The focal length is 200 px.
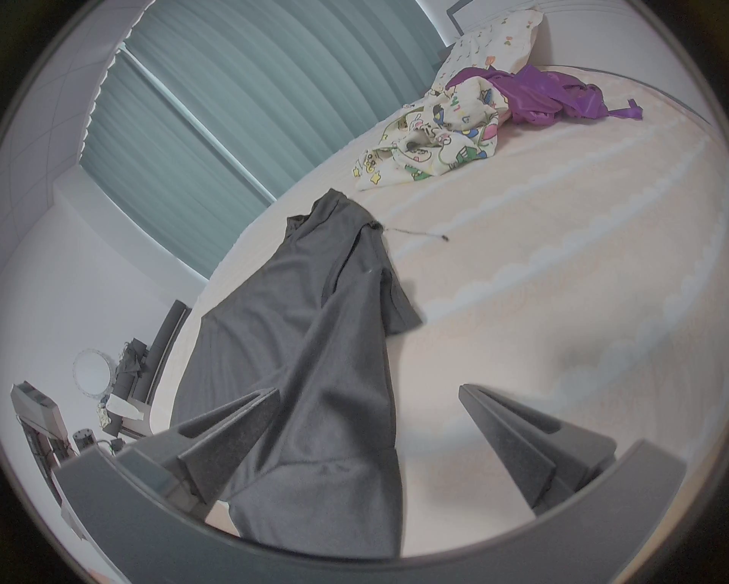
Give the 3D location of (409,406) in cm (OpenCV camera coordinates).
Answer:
(2.6, 6.5, 10.3)

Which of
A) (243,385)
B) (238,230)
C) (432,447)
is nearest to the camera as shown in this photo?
(432,447)

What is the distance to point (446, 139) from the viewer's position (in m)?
0.191

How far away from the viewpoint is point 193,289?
1964mm

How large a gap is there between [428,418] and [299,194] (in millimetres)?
872

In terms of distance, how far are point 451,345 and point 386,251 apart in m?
0.116

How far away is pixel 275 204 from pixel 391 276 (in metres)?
1.257

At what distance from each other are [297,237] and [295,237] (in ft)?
0.050

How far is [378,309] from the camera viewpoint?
13.9 centimetres

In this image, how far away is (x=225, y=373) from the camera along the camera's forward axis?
24.1cm

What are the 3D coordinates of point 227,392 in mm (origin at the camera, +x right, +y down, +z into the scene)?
(-177, 129, 207)

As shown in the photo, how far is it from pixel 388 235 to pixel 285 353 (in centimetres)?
16.4

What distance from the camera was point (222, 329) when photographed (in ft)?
1.142

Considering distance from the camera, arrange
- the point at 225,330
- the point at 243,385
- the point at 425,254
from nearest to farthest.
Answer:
the point at 425,254
the point at 243,385
the point at 225,330

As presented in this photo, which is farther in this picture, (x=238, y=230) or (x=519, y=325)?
(x=238, y=230)

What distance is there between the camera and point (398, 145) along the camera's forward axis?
251 millimetres

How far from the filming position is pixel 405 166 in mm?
249

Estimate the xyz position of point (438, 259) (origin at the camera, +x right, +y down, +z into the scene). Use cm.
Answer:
(6.0, -2.6, 15.2)

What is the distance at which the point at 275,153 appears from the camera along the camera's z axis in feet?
4.128

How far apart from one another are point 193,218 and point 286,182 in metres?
1.103

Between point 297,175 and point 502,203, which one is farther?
point 297,175

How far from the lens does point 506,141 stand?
18.9 centimetres

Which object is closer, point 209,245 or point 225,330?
point 225,330
